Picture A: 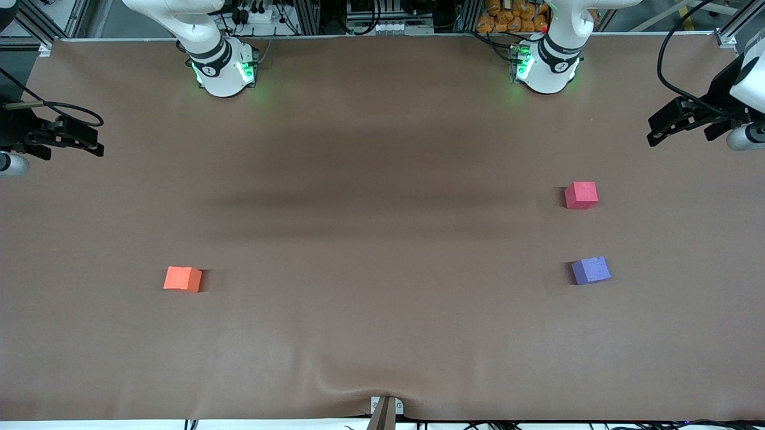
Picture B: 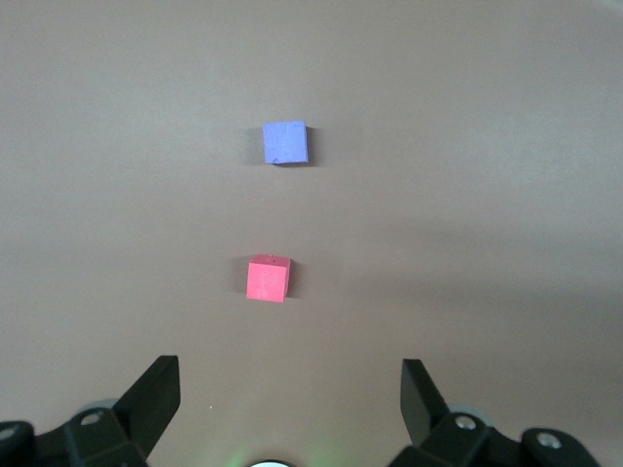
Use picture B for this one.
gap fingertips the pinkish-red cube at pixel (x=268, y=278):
17 inches
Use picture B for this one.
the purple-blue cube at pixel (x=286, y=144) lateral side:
left
